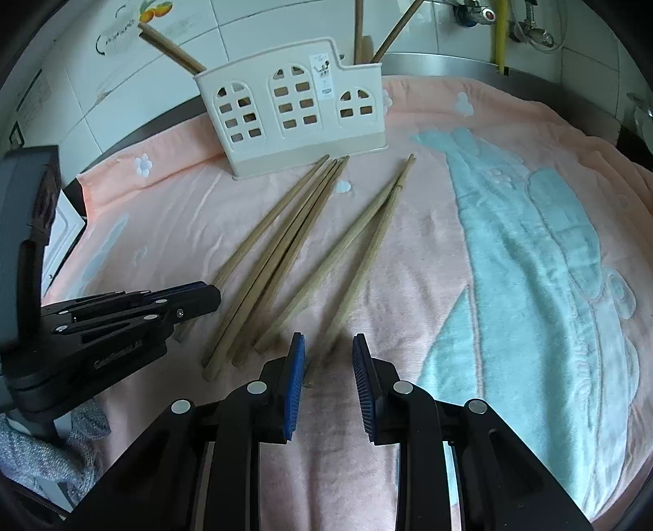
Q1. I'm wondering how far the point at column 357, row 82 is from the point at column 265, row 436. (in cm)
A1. 28.6

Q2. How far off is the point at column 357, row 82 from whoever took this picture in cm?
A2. 19.8

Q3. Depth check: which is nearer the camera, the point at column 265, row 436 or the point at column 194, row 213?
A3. point at column 265, row 436

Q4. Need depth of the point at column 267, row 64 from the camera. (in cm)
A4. 17.1

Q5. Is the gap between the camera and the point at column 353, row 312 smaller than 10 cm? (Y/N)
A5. N

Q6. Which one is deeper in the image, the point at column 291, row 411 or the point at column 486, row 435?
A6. point at column 291, row 411

